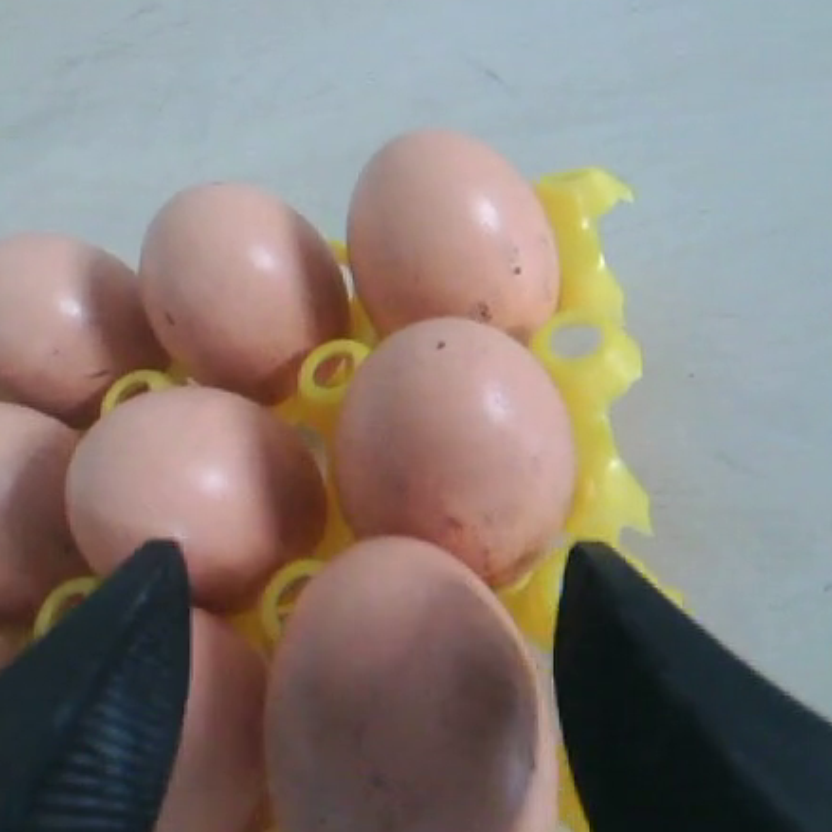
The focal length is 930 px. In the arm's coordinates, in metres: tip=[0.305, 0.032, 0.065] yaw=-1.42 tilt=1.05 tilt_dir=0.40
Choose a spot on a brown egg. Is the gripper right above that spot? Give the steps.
Brown egg: pixel (402, 721)
Where the gripper would land: (392, 618)
Error right in the picture ≈ 0.000 m
Error up in the picture ≈ -0.013 m
Picture right, in the arm's axes = (cos(yaw), sin(yaw)) = (cos(-1.42), sin(-1.42)) = (0.150, -0.989)
Picture up, in the arm's axes = (-sin(yaw), cos(yaw)) = (0.989, 0.150)
Move = error right × picture right + error up × picture up = 0.000 × (0.150, -0.989) + (-0.013) × (0.989, 0.150) = (-0.013, -0.002) m
New position = tip + move = (0.305, 0.032) + (-0.013, -0.002) = (0.292, 0.030) m
Distance to move = √((-0.013)² + (-0.002)²) = 0.013 m
Lined up (within 0.02 m)? 0.013 < 0.02, so yes
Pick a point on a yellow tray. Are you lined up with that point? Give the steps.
Yellow tray: pixel (594, 349)
Where the gripper would land: (392, 618)
Error right in the picture ≈ 0.027 m
Error up in the picture ≈ 0.061 m
Picture right, in the arm's axes = (cos(yaw), sin(yaw)) = (cos(-1.42), sin(-1.42)) = (0.150, -0.989)
Picture up, in the arm's axes = (-sin(yaw), cos(yaw)) = (0.989, 0.150)
Move = error right × picture right + error up × picture up = 0.027 × (0.150, -0.989) + 0.061 × (0.989, 0.150) = (0.064, -0.018) m
New position = tip + move = (0.305, 0.032) + (0.064, -0.018) = (0.369, 0.014) m
Distance to move = √(0.064² + (-0.018)²) = 0.066 m
Lined up (within 0.02 m)? 0.066 ≥ 0.02, so no
